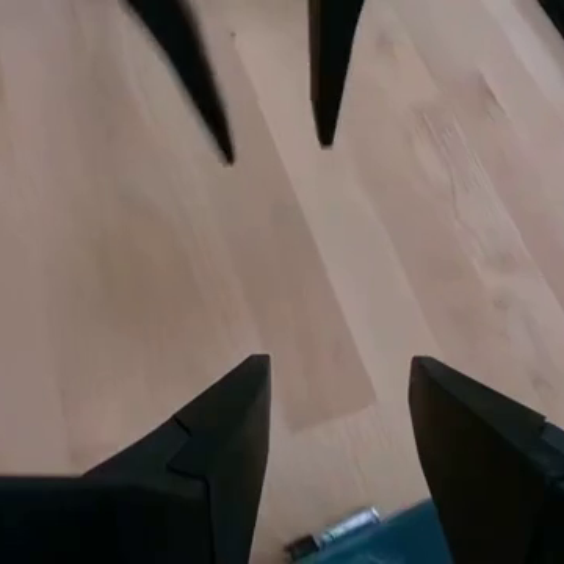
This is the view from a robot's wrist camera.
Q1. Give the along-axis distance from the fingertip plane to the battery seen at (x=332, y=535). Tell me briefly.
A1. 0.071 meters ahead.

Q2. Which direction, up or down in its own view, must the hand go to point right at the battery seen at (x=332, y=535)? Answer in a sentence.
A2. Move down in the image.

